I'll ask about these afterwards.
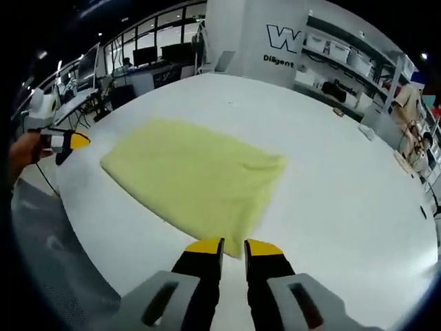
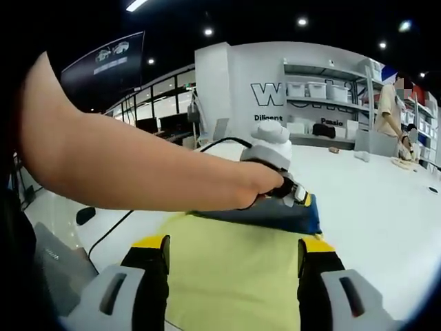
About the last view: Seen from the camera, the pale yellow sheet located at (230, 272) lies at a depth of 197 millimeters.
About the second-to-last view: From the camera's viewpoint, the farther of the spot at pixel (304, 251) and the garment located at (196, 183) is the garment located at (196, 183).
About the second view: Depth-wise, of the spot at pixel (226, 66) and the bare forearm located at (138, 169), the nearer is the bare forearm located at (138, 169).
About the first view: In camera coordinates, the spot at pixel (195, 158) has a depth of 282 millimeters.
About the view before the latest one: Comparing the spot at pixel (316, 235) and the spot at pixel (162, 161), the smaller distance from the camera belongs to the spot at pixel (316, 235).
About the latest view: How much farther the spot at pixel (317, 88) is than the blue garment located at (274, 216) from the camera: 1205 millimeters.
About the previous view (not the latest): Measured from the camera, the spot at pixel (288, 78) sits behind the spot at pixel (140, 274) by 1832 millimeters.
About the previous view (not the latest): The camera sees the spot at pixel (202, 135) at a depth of 333 millimeters.
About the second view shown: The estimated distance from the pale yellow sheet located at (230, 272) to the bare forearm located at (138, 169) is 205 millimeters.
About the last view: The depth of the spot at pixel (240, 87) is 2457 millimeters.
